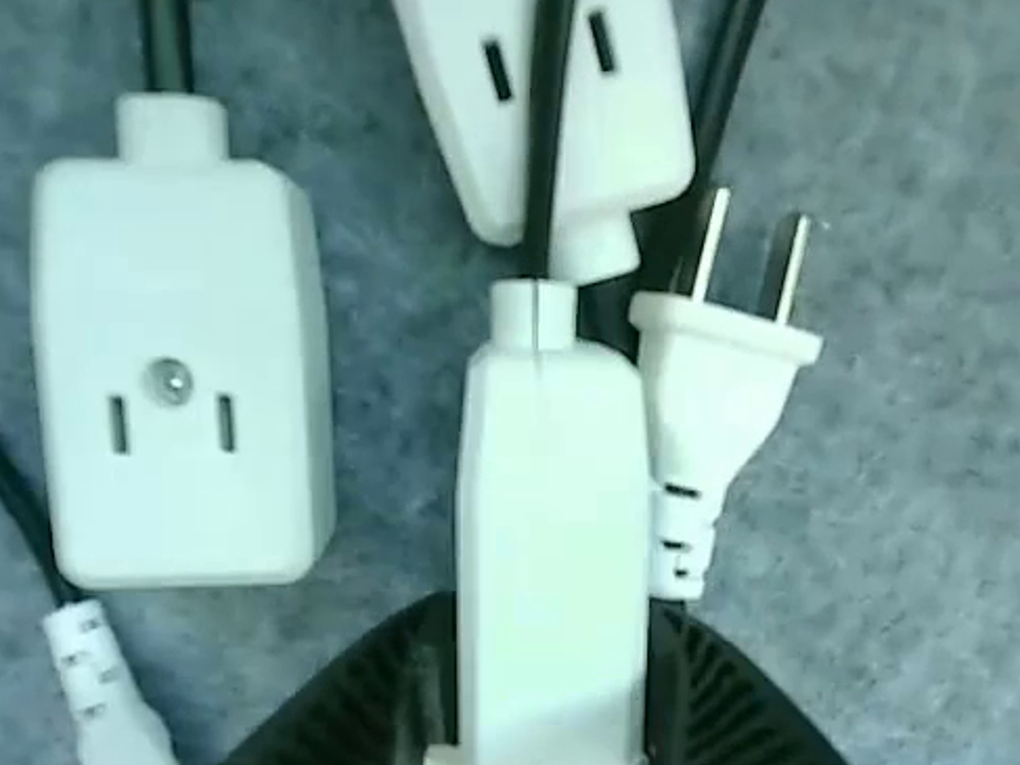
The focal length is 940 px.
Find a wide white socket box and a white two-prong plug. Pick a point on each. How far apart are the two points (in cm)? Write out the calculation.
Wide white socket box: at (179, 407), depth ≈ 11.5 cm
White two-prong plug: at (721, 386), depth ≈ 12.3 cm
Offset in the image plane ≈ 6.7 cm
Depth offset = 12.3 − 11.5 = 0.8 cm
Straight-line distance = √(offset in the image plane² + depth offset²) = √(6.7² + 0.8²) = 6.7 cm
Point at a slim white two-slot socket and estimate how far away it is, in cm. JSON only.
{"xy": [627, 80], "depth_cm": 11.3}
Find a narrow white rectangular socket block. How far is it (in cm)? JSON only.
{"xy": [547, 520], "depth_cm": 11.5}
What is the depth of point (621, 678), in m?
0.12
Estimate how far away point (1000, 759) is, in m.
0.15
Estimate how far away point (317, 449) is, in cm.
12.2
